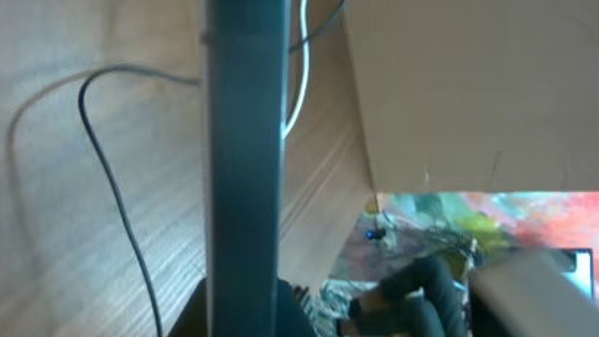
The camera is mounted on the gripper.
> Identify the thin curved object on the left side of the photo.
It is a black cable.
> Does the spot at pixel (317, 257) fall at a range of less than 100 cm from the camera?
Yes
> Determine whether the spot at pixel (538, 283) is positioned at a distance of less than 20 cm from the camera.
Yes
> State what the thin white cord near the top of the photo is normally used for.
Carrying power or data.
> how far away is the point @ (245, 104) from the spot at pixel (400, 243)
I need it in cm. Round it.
266 cm
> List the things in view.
In view are a wooden surface, black and white cables, a dark grey vertical bar, a plain beige panel, a multicoloured surface, and some blurry dark objects at the bottom.
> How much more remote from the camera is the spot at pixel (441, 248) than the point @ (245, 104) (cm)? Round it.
243 cm
